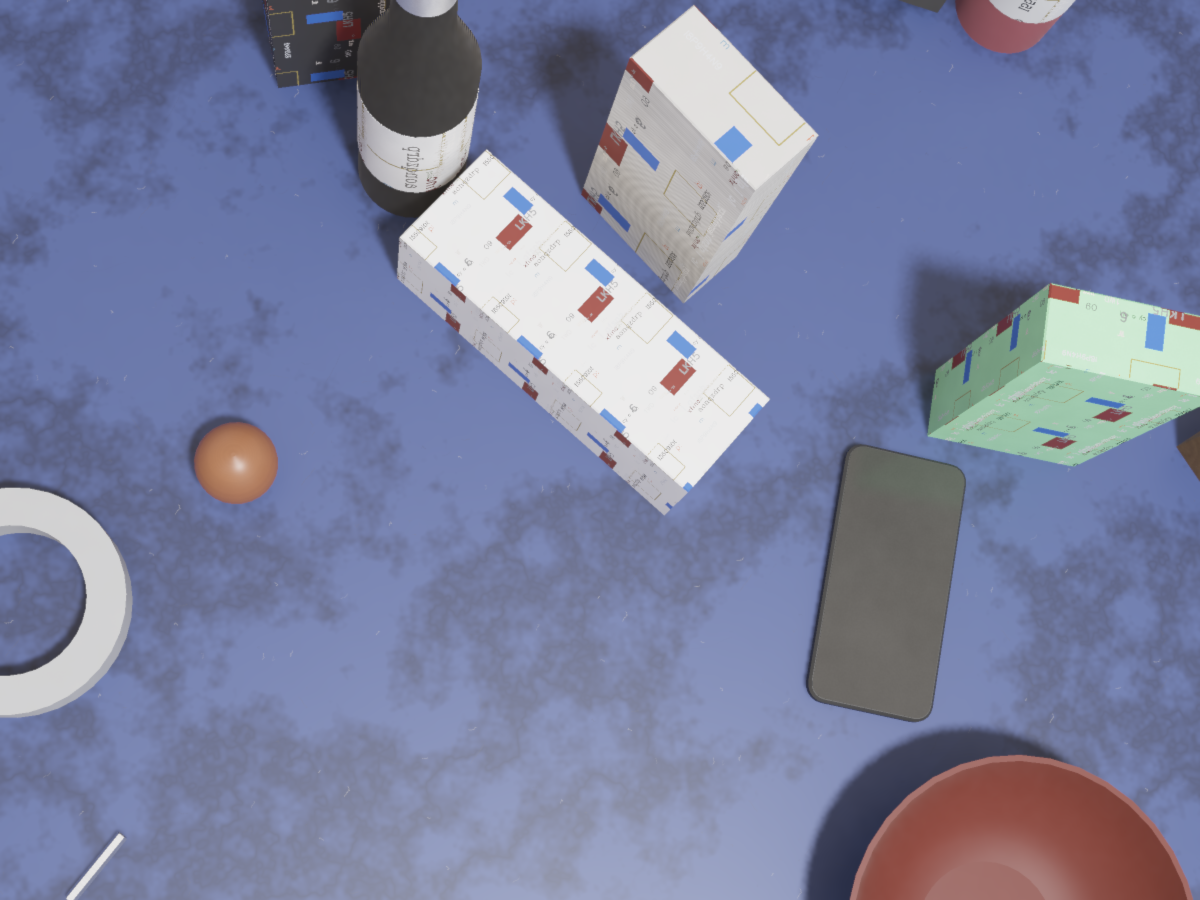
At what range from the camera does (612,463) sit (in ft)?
2.973

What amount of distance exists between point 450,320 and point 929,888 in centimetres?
40.0

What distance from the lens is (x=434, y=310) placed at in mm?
919

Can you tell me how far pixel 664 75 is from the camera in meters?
0.774

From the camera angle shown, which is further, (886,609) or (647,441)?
(886,609)

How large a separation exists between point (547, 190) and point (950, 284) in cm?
24.0

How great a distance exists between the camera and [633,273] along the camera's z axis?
37.08 inches

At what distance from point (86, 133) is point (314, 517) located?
0.248 metres

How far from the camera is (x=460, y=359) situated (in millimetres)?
917

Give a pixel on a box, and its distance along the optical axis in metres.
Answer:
(576, 332), 0.857 metres

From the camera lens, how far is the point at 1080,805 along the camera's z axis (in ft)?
2.876

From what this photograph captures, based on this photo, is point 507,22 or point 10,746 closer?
point 10,746

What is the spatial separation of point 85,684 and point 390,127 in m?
0.317

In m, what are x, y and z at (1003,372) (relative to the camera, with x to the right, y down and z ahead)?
(0.203, -0.039, 0.837)

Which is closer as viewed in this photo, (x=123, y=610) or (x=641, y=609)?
(x=123, y=610)

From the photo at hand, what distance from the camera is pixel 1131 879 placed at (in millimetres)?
877

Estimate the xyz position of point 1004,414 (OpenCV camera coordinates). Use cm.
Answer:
(21.4, -1.9, 87.9)

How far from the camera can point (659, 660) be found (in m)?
0.898
